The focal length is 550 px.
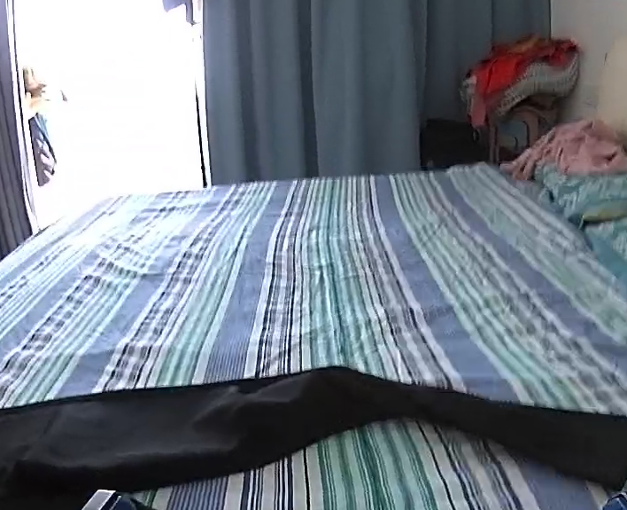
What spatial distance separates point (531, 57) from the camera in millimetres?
2238

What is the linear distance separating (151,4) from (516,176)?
264.0 cm

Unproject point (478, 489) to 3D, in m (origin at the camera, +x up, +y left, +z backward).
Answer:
(-0.208, -0.147, -0.439)

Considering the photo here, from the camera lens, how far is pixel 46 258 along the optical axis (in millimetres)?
1281

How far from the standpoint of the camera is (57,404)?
619mm

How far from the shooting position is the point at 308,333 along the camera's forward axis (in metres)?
0.797

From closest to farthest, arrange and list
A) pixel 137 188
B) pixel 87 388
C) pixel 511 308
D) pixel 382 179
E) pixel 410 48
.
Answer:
pixel 87 388, pixel 511 308, pixel 382 179, pixel 410 48, pixel 137 188

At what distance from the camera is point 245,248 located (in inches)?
47.83

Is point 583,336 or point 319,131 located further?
point 319,131

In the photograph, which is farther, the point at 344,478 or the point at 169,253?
the point at 169,253

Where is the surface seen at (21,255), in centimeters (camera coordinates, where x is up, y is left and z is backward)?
(2.5, 80.3, -134.9)

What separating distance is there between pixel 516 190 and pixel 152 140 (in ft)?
8.135

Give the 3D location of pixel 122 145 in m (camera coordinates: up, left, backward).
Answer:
(0.744, 1.251, -3.387)

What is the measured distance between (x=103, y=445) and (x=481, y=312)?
0.601 meters

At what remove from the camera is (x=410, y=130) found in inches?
98.18

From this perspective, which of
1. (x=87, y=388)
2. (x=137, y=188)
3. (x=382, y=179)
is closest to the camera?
(x=87, y=388)

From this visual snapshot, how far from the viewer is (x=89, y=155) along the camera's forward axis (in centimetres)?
342.4

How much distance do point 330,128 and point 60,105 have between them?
196.5 centimetres

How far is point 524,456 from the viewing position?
47.6 cm

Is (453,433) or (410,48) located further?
(410,48)

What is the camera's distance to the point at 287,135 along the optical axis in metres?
2.636

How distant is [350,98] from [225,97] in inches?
23.75

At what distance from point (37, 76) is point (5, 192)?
0.887m
